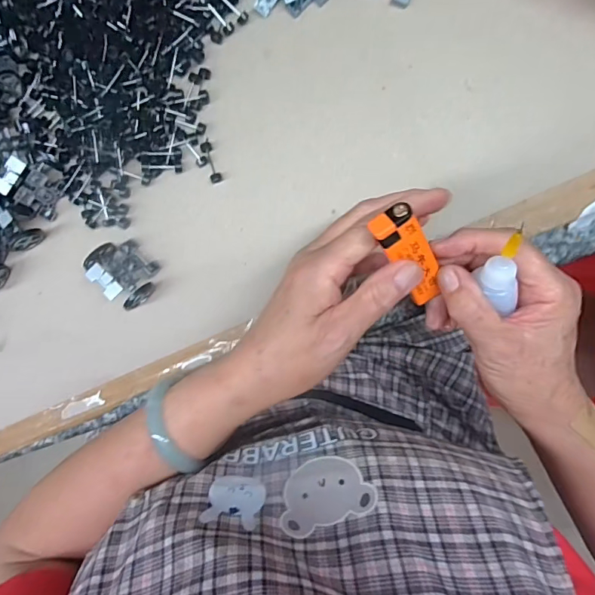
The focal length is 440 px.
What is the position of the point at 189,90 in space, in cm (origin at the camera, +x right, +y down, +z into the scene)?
(-8.2, -15.6, 31.8)

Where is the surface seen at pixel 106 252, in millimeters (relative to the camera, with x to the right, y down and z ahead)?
(-145, -34, 319)

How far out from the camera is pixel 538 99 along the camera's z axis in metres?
0.32

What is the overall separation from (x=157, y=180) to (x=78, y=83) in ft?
0.29

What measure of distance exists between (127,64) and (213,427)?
26.1cm

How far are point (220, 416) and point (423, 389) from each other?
0.716ft

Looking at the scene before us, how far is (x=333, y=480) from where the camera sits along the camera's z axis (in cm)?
25.3

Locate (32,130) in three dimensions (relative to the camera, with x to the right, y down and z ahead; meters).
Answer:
(-0.205, -0.129, 0.318)

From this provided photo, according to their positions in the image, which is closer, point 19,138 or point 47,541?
point 47,541

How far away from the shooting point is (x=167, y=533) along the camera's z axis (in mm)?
227

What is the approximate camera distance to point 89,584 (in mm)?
222

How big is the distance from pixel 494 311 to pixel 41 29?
1.216ft

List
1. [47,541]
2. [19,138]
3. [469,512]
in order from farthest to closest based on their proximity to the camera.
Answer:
[19,138]
[47,541]
[469,512]

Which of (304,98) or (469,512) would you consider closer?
(469,512)

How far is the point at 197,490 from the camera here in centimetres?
25.5

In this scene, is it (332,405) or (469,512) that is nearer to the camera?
(469,512)

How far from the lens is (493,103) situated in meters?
0.32

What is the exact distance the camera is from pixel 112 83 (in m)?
0.30

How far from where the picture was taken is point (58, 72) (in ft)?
1.00

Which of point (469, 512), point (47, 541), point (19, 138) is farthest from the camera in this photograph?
point (19, 138)

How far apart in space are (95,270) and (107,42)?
0.16 m

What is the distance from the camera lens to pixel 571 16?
0.31 metres

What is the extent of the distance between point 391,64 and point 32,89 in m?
0.27
